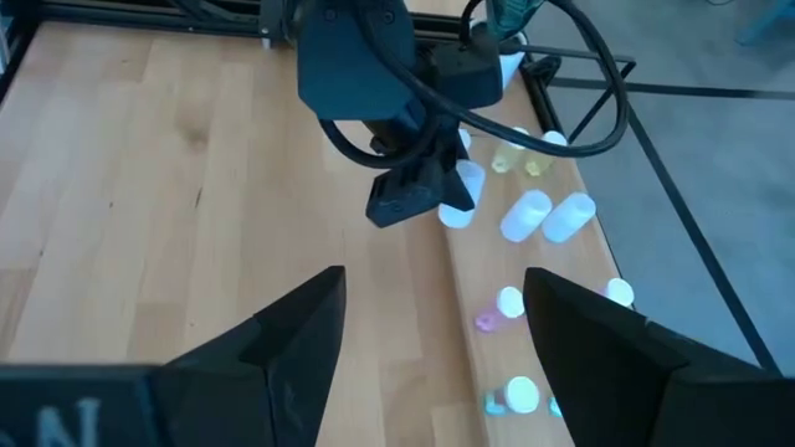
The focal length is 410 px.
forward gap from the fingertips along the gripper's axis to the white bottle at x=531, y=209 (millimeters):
294
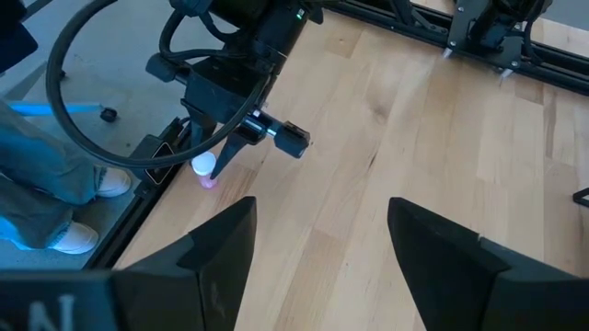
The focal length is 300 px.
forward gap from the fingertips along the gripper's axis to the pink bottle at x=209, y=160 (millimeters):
221
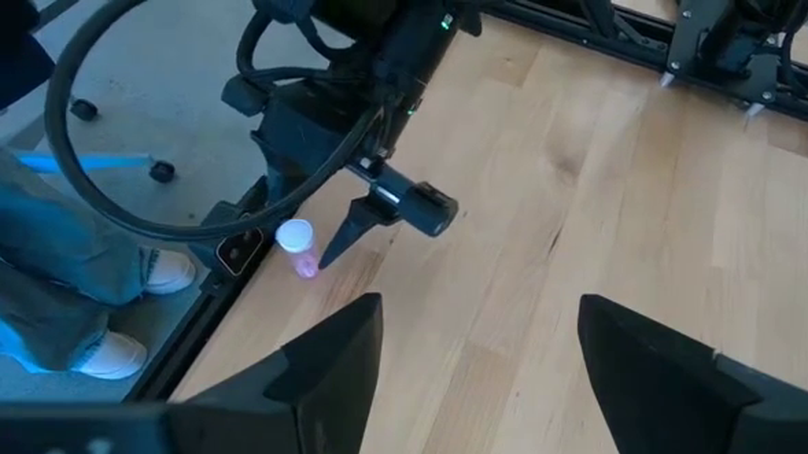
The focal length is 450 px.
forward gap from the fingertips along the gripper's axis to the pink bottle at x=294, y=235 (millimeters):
225
